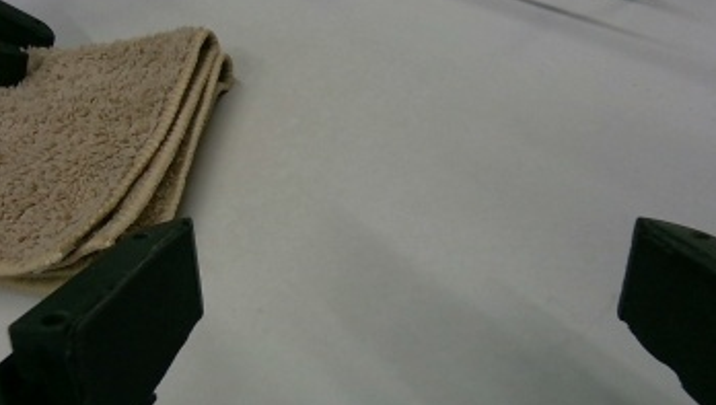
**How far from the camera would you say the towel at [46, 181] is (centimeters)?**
About 17.5 cm from the camera.

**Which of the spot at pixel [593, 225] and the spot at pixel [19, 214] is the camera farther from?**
The spot at pixel [19, 214], I'd say.

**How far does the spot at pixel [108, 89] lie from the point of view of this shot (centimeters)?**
Looks like 20.4 cm.

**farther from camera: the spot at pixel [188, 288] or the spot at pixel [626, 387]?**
The spot at pixel [626, 387].

